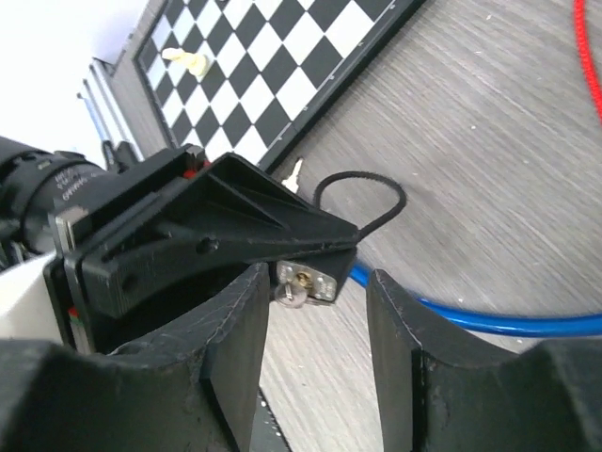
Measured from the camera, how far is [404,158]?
31.5 centimetres

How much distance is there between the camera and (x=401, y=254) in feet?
1.020

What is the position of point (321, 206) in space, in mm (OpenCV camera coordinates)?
(19, -17, 366)

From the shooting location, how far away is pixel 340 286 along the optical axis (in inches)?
7.67

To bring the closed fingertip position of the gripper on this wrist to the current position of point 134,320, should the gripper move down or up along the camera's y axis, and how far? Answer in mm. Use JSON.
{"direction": "down", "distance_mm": 23}

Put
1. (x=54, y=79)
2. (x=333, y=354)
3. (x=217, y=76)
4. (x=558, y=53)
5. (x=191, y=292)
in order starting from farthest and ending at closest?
(x=54, y=79) → (x=217, y=76) → (x=333, y=354) → (x=558, y=53) → (x=191, y=292)

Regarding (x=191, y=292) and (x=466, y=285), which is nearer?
(x=191, y=292)

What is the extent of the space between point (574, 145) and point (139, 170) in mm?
247

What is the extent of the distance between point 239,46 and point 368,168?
0.666 feet

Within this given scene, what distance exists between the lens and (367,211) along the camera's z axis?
13.17 inches

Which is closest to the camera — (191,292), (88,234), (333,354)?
(88,234)

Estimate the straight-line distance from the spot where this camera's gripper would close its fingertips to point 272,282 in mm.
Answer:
50

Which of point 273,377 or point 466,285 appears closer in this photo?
point 466,285

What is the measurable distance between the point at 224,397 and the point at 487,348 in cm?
5.3

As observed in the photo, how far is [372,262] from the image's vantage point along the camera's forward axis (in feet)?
1.076

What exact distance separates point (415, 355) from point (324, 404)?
30.8 cm

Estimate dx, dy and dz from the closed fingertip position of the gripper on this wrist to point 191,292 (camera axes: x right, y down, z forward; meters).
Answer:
(-0.056, 0.013, 0.039)

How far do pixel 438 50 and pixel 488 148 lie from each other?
0.088 meters

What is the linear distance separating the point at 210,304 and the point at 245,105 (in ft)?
1.115

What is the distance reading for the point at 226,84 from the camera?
17.14 inches

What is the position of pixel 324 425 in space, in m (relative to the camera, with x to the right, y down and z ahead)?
(0.021, 0.171, 0.347)

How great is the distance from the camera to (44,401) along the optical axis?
0.120ft

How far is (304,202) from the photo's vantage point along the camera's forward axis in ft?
0.701

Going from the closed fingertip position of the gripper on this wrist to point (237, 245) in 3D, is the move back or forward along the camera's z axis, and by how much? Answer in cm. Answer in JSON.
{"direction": "forward", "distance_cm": 2.6}

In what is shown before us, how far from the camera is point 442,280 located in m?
0.288

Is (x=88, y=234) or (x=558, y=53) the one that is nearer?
(x=88, y=234)

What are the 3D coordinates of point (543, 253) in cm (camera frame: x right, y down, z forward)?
(15.3, 1.7, 24.6)
